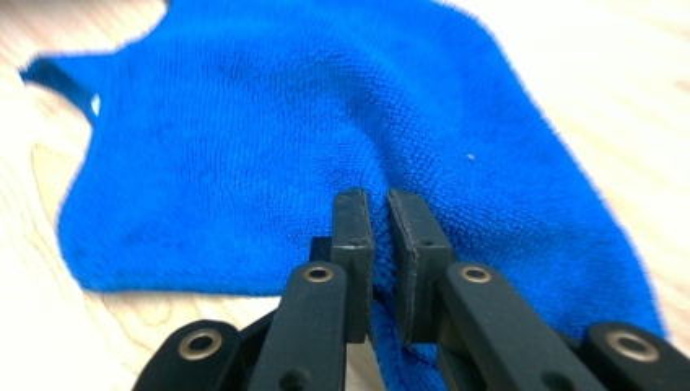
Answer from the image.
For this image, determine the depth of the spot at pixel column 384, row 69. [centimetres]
12.5

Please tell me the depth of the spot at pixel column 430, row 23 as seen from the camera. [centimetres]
16.6

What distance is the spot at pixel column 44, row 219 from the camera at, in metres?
0.128

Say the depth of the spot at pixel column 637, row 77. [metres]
0.164

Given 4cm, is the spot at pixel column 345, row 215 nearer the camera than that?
No

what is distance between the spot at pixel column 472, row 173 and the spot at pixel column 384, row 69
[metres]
0.048

